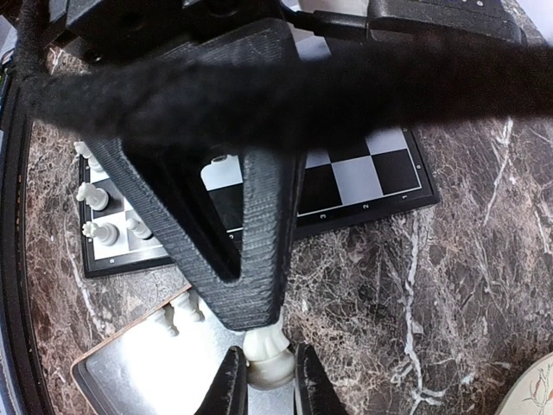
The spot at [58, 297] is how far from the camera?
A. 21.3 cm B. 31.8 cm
A. 21.3 cm
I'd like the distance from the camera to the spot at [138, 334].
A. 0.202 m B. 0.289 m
A. 0.202 m
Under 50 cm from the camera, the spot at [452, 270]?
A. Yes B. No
A. Yes
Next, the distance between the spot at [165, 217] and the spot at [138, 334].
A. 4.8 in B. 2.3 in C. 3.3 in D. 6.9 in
D. 6.9 in
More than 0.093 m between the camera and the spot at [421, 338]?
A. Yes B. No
A. Yes
